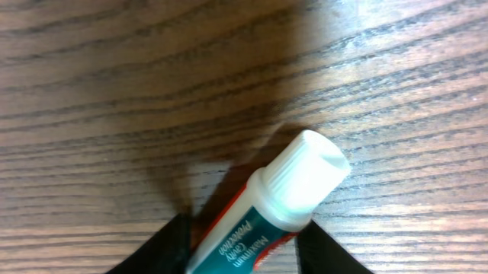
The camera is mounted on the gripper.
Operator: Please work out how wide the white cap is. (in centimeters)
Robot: 1.8 centimetres
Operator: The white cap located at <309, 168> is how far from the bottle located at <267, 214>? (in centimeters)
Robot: 1.8 centimetres
